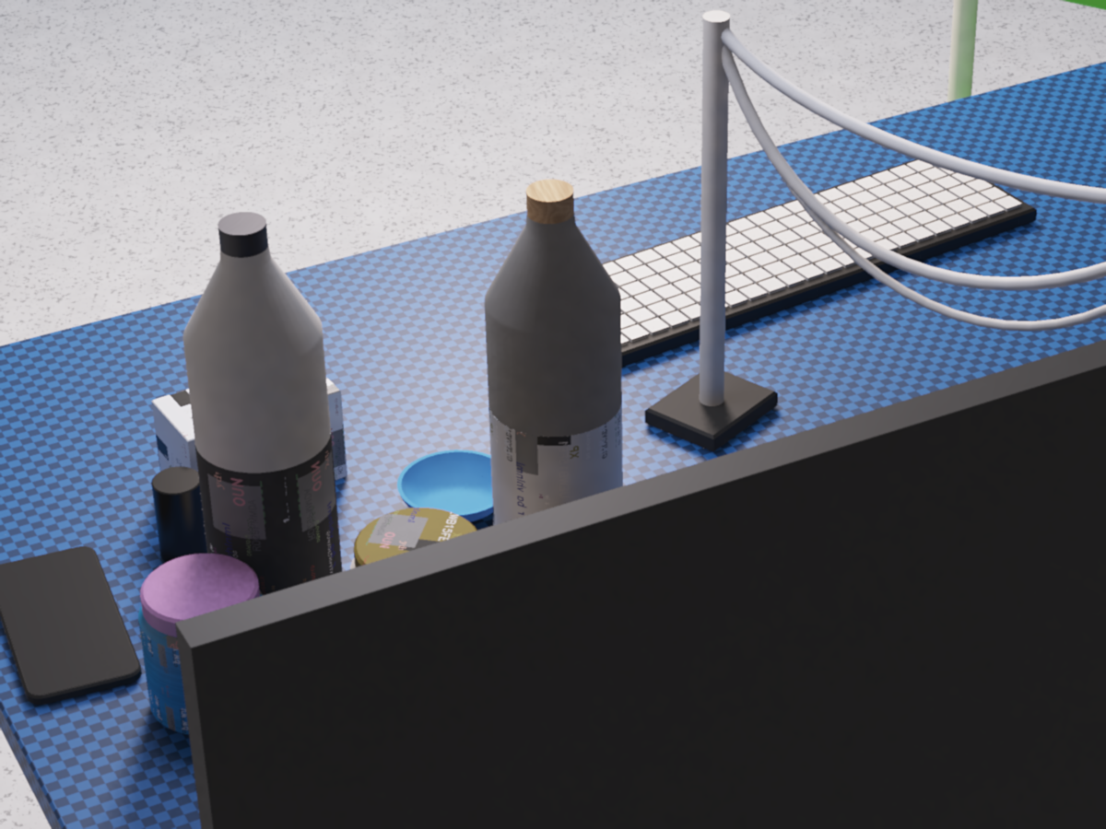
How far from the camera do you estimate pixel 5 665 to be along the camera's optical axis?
1.757 m

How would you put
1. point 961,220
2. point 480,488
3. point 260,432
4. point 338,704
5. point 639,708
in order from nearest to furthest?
point 338,704, point 639,708, point 260,432, point 480,488, point 961,220

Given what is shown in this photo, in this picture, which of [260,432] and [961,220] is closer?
[260,432]

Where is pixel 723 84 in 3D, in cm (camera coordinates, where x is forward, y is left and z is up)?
(183.5, -11.9, 23.1)

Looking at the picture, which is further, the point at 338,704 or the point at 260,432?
the point at 260,432

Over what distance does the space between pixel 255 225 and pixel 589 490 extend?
0.938ft

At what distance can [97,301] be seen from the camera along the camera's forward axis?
12.177 ft

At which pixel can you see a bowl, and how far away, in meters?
(450, 483), 1.918 meters

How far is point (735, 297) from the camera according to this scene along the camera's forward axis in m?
2.109

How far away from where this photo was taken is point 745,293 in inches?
83.23

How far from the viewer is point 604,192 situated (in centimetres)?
230.0

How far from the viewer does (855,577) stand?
50.51 inches

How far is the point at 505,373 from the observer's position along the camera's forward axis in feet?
5.519

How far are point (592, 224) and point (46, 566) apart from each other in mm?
628

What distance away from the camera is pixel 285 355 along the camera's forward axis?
5.346 ft

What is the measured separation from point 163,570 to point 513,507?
0.233m

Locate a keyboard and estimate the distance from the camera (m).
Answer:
(802, 255), 2.165 m

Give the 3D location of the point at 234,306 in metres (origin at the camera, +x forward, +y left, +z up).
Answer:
(1.621, 0.196, 0.067)

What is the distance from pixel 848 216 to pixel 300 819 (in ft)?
3.745
